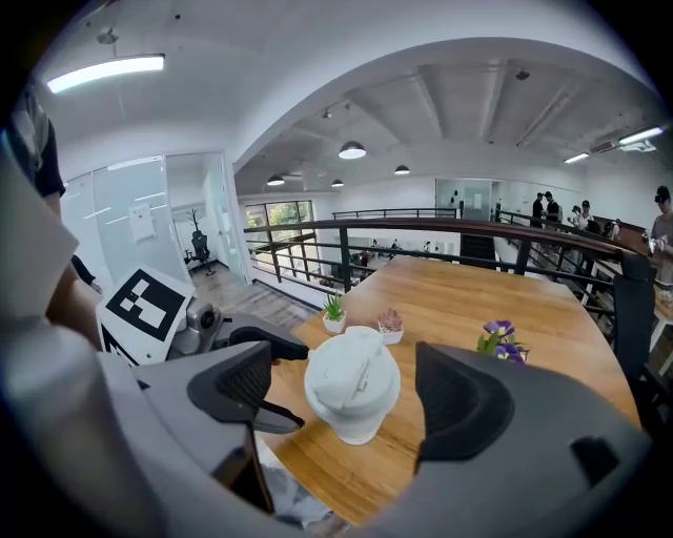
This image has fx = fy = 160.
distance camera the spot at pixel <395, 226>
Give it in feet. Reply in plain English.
The camera's distance to the spot at pixel <395, 226> comes out to 3.1 ft.
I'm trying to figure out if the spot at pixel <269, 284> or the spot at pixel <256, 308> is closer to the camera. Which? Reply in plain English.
Between the spot at pixel <269, 284> and the spot at pixel <256, 308>, the one closer to the camera is the spot at pixel <256, 308>.
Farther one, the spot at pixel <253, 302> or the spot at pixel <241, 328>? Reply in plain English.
Of the spot at pixel <253, 302> and the spot at pixel <241, 328>, the camera is farther from the spot at pixel <253, 302>.
